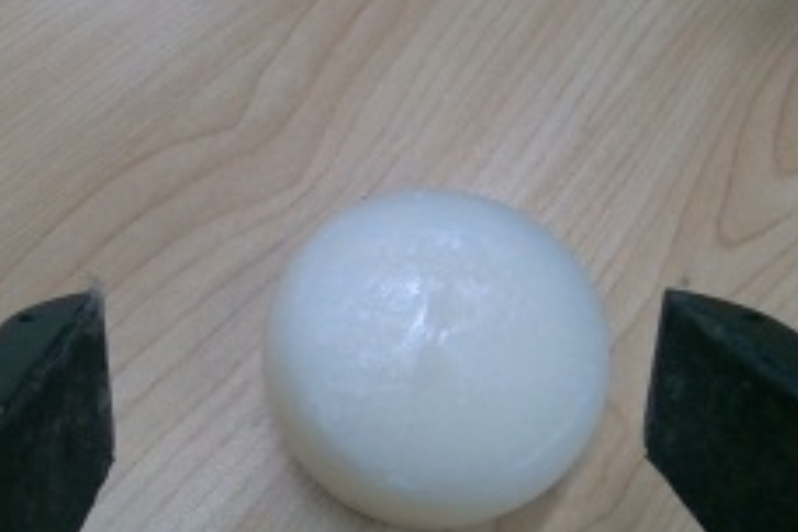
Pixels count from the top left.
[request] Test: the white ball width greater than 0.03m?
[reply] Yep
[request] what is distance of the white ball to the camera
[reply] 0.136m
